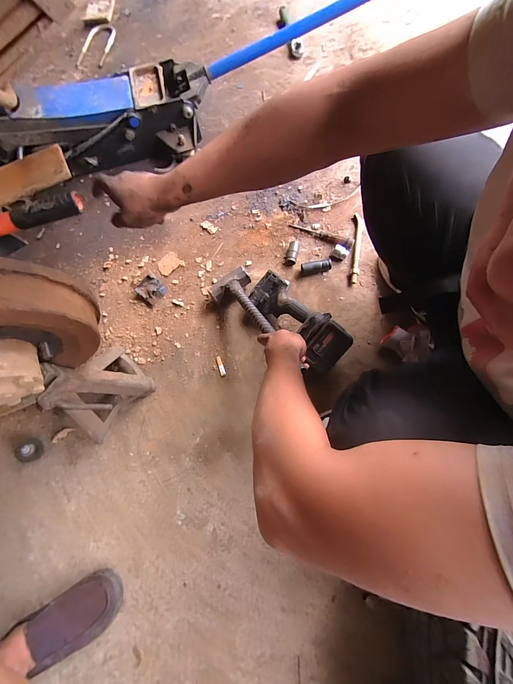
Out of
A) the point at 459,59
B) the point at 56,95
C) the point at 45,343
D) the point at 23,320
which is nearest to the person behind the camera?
the point at 459,59

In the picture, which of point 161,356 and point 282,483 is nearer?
point 282,483

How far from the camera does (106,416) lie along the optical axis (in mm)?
669

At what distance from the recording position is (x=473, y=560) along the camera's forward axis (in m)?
0.154

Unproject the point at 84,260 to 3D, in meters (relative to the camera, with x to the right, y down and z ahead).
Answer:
(-0.507, -0.239, 0.830)

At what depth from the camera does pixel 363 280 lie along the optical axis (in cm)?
75.3

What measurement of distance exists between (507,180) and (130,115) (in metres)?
0.910

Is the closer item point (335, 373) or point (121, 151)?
point (335, 373)

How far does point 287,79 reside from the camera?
958 millimetres

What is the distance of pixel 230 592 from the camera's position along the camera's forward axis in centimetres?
58.3

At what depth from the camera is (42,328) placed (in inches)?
16.43

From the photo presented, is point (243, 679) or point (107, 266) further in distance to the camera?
point (107, 266)

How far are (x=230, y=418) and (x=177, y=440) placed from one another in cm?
13.8

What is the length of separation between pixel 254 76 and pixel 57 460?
131.3cm

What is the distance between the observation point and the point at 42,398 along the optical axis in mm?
486

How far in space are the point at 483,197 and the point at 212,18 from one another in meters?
1.370

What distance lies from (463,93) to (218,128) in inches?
35.15

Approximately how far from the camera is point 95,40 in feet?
3.571

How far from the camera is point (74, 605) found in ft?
1.776

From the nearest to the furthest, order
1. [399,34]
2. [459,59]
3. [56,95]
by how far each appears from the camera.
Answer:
1. [459,59]
2. [56,95]
3. [399,34]

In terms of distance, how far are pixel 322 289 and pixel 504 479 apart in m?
0.636

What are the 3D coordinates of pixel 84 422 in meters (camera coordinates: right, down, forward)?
(-0.388, 0.182, 0.636)

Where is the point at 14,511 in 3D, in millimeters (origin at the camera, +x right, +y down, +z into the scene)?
(-554, 389, 646)
